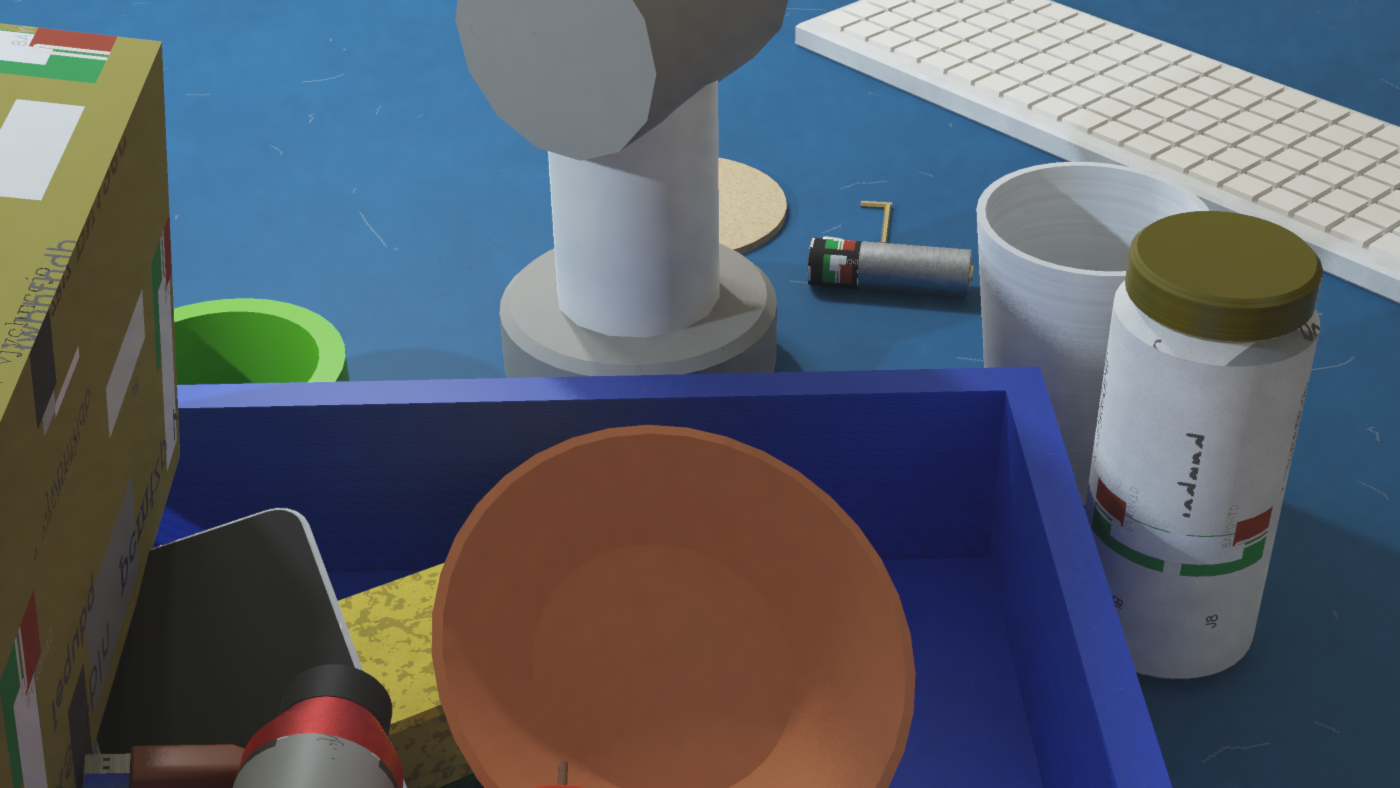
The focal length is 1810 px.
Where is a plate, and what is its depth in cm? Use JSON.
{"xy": [670, 624], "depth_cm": 53.3}
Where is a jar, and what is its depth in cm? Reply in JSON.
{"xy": [1200, 431], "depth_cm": 53.1}
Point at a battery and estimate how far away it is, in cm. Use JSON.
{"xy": [890, 267], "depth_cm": 78.3}
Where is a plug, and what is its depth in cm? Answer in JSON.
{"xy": [165, 767], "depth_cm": 48.2}
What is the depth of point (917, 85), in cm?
95.3
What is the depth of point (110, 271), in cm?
46.1
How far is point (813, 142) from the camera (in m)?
0.917
